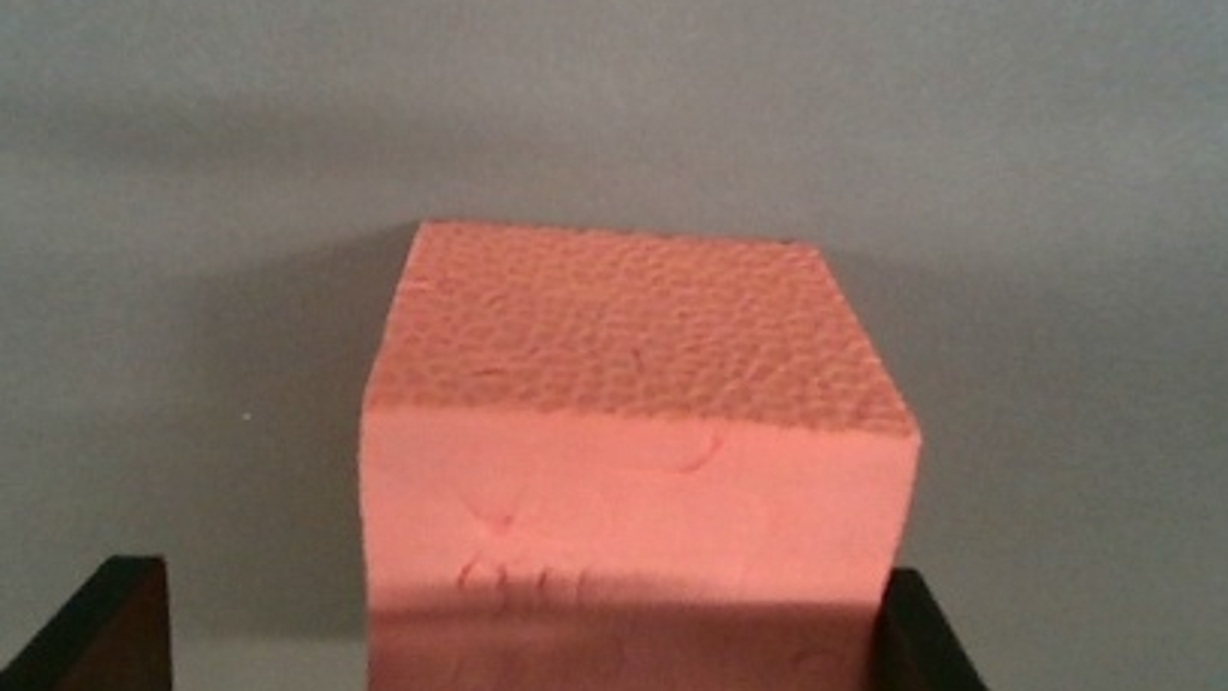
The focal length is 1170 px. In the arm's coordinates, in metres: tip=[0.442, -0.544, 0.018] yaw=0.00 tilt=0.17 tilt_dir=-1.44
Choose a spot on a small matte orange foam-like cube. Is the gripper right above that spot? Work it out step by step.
Small matte orange foam-like cube: pixel (635, 451)
Where the gripper would land: (515, 633)
Offset right in the picture: about 0.015 m
Offset up in the picture: about 0.045 m
Picture right, in the arm's axes = (cos(yaw), sin(yaw)) = (cos(0.00), sin(0.00)) = (1.000, 0.000)
Picture up, in the arm's axes = (-sin(yaw), cos(yaw)) = (0.000, 1.000)
Move = offset right * picture right + offset up * picture up = 0.015 * (1.000, 0.000) + 0.045 * (0.000, 1.000) = (0.015, 0.045) m
Goal = tip + move = (0.442, -0.544) + (0.015, 0.045) = (0.457, -0.499) m
Distance to move = sqrt(0.015^2 + 0.045^2) = 0.047 m
Lined up (within 0.02 m)? 0.047 >= 0.02, so no
